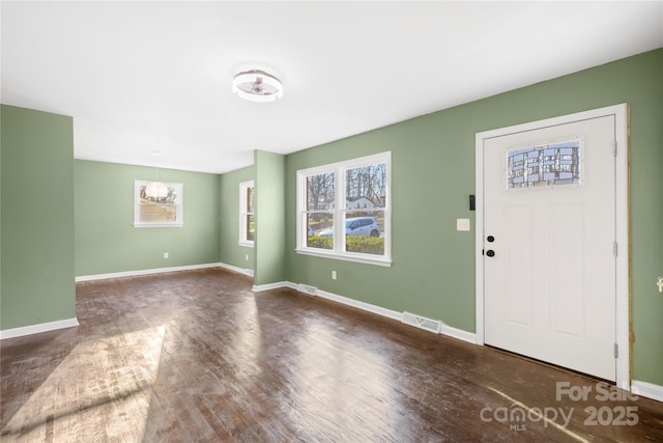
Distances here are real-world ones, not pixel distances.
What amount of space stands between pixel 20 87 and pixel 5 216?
55.6 inches

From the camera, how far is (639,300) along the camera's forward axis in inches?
86.7

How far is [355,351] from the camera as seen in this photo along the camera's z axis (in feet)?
9.52

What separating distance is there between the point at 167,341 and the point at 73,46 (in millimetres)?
2751

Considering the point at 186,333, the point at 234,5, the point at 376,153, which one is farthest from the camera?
the point at 376,153

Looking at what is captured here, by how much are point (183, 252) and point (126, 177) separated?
212 cm

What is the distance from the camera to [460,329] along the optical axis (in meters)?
3.18

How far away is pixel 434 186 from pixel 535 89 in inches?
50.2

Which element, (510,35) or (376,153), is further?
(376,153)

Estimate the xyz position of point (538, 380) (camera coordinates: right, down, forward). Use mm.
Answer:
(1677, 1286, 2381)

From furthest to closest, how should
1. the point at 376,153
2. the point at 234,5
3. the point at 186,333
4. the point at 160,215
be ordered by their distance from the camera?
the point at 160,215 > the point at 376,153 > the point at 186,333 > the point at 234,5

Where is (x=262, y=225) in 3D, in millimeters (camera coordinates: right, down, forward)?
(-1250, 75, 5324)

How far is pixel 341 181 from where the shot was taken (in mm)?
4656

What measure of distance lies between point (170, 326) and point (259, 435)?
2395 mm

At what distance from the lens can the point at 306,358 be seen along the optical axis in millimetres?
2762

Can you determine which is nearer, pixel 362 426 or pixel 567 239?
pixel 362 426

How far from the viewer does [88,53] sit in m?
2.23

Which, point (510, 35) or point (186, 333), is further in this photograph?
point (186, 333)

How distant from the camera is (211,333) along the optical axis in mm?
3371

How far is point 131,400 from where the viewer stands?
82.9 inches

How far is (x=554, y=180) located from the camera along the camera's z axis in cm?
258

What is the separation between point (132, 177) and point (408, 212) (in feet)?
20.6

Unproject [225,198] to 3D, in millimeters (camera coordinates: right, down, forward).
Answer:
(-2795, -600, 7727)
